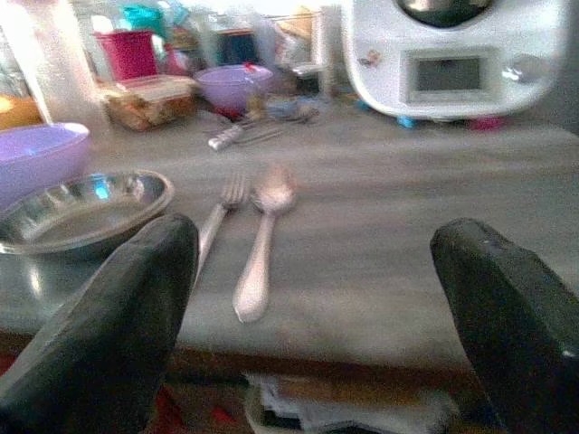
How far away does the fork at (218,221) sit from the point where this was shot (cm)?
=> 31.4
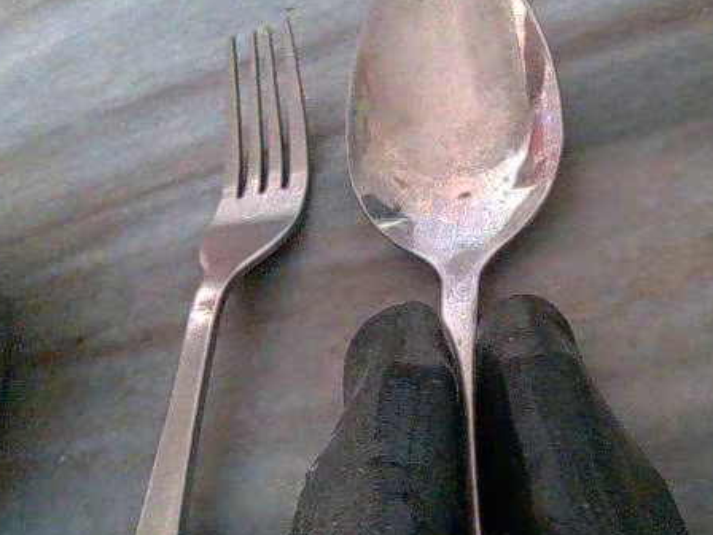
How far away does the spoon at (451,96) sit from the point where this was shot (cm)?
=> 12.4
